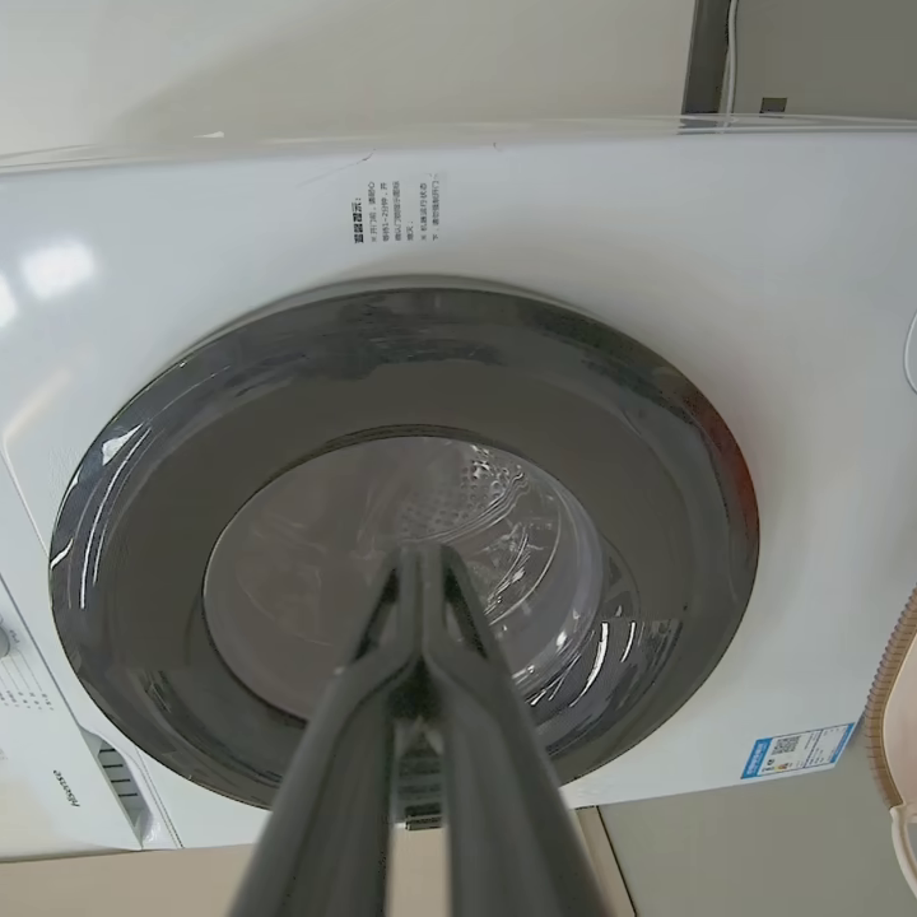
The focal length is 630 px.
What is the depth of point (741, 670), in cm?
51.4
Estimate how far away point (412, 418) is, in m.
0.339
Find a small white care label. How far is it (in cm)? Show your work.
Pixel: (791, 753)
Edges: (746, 760), (846, 743)
Size in pixels = √((846 − 746)² + (760 − 743)²) = 101 px
Physical size ≈ 9.7 cm
Depth = focal length × physical size / size in pixels = 630 × 9.7 / 101 = 60.5 cm
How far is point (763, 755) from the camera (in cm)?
58.7
